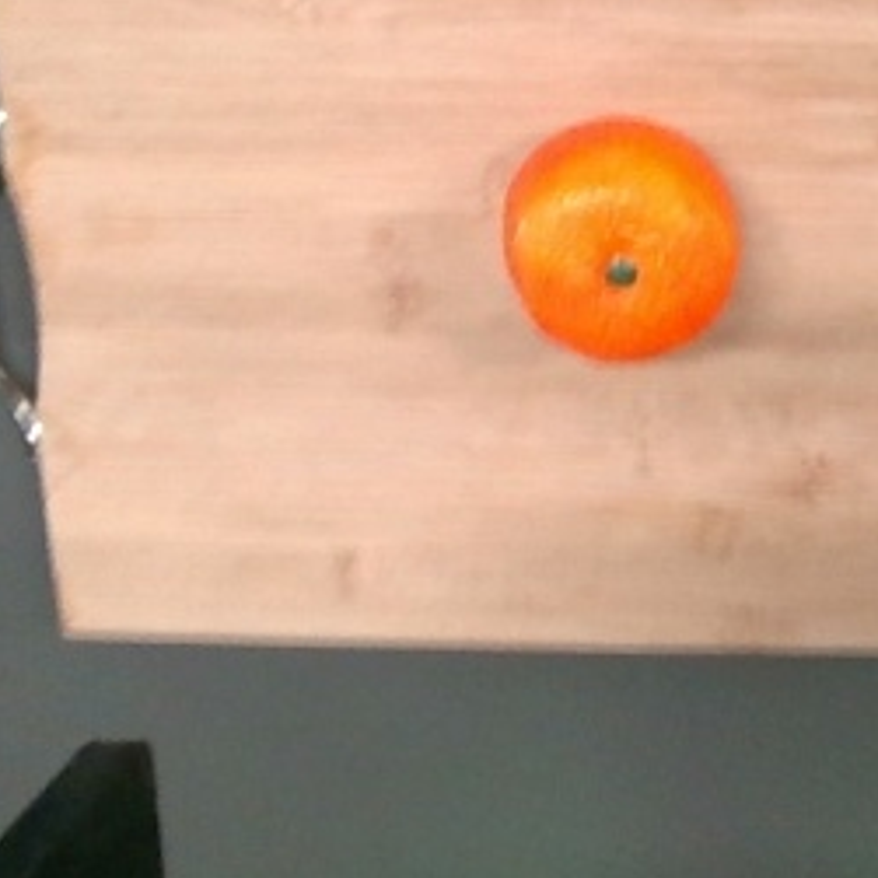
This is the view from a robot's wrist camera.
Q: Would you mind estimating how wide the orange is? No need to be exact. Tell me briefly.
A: About 0.06 m across.
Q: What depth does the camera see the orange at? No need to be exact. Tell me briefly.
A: 0.36 m, roughly.
